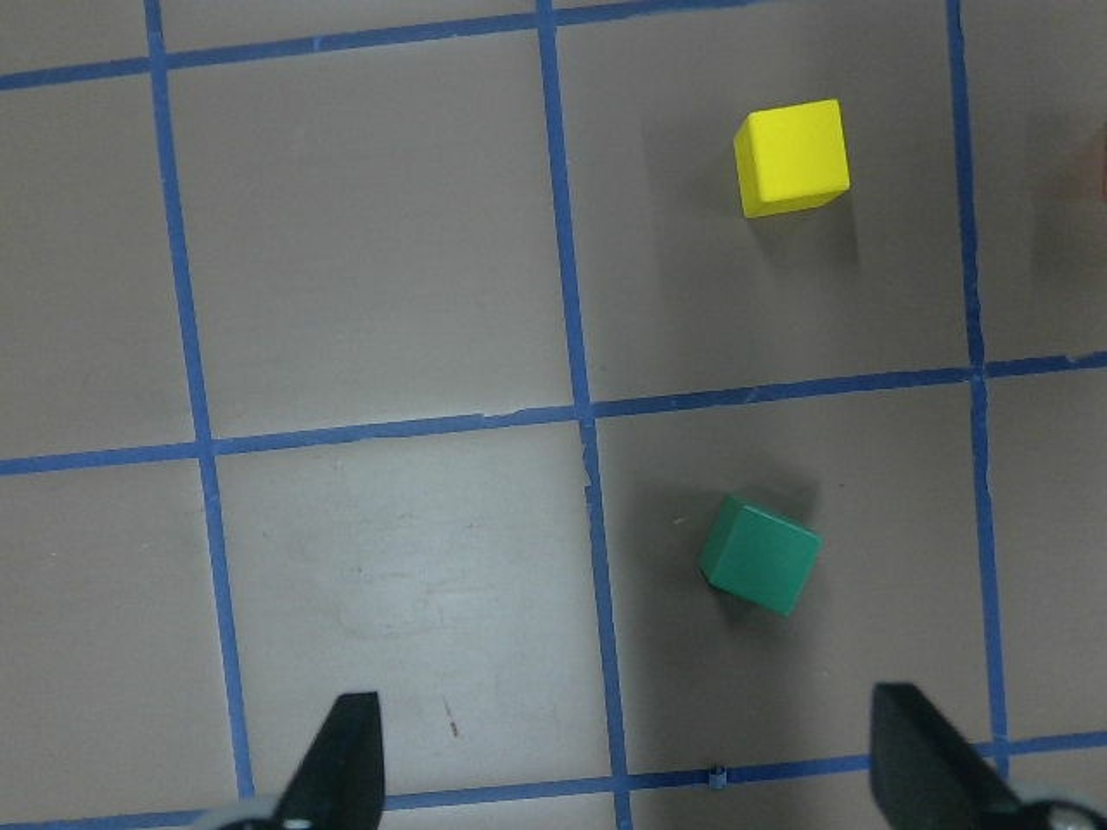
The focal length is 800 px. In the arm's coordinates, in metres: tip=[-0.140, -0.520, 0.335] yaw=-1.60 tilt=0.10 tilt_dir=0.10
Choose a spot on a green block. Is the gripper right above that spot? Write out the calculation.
Green block: pixel (758, 554)
Spot straight below the gripper: (590, 501)
Error right in the image ≈ 0.094 m
Error up in the image ≈ -0.025 m
Image right, in the arm's axes = (cos(yaw), sin(yaw)) = (cos(-1.60), sin(-1.60)) = (-0.029, -1.000)
Image up, in the arm's axes = (-sin(yaw), cos(yaw)) = (1.000, -0.029)
Move = error right * image right + error up * image up = 0.094 * (-0.029, -1.000) + (-0.025) * (1.000, -0.029) = (-0.028, -0.093) m
Target = tip + move = (-0.140, -0.520) + (-0.028, -0.093) = (-0.168, -0.613) m
Length of the move = sqrt((-0.028)^2 + (-0.093)^2) = 0.097 m
Lined up (within 0.02 m)? 0.097 >= 0.02, so no
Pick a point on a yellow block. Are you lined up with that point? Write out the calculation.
Yellow block: pixel (789, 147)
Spot straight below the gripper: (590, 501)
Error right in the image ≈ 0.113 m
Error up in the image ≈ 0.200 m
Image right, in the arm's axes = (cos(yaw), sin(yaw)) = (cos(-1.60), sin(-1.60)) = (-0.029, -1.000)
Image up, in the arm's axes = (-sin(yaw), cos(yaw)) = (1.000, -0.029)
Move = error right * image right + error up * image up = 0.113 * (-0.029, -1.000) + 0.200 * (1.000, -0.029) = (0.197, -0.119) m
Target = tip + move = (-0.140, -0.520) + (0.197, -0.119) = (0.057, -0.639) m
Length of the move = sqrt(0.197^2 + (-0.119)^2) = 0.230 m
Lined up (within 0.02 m)? 0.230 >= 0.02, so no
